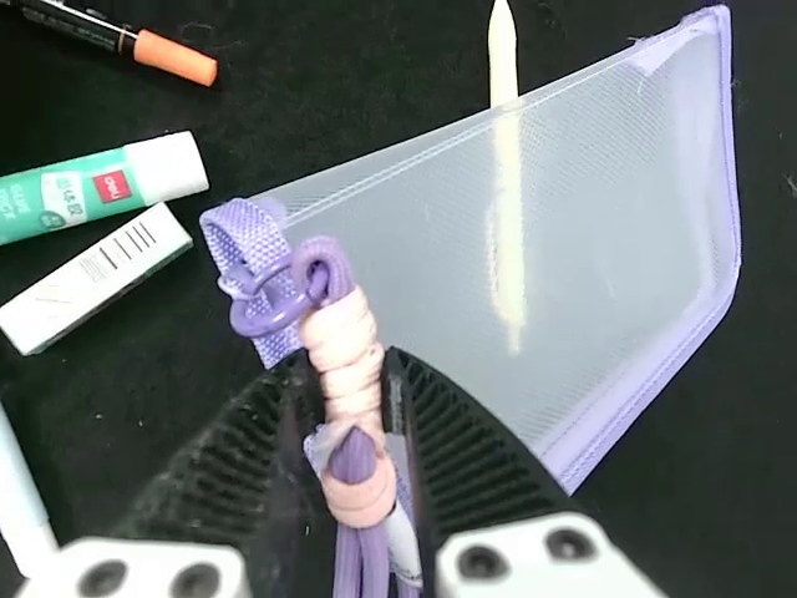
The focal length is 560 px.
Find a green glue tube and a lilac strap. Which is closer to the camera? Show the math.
Green glue tube: pixel (67, 193), depth ~ 17.1 cm
Lilac strap: pixel (244, 237), depth ~ 12.6 cm
Comparison: 12.6 < 17.1
Closer: lilac strap
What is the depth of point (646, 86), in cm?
25.5
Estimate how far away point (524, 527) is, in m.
0.081
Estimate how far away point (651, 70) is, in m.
0.258
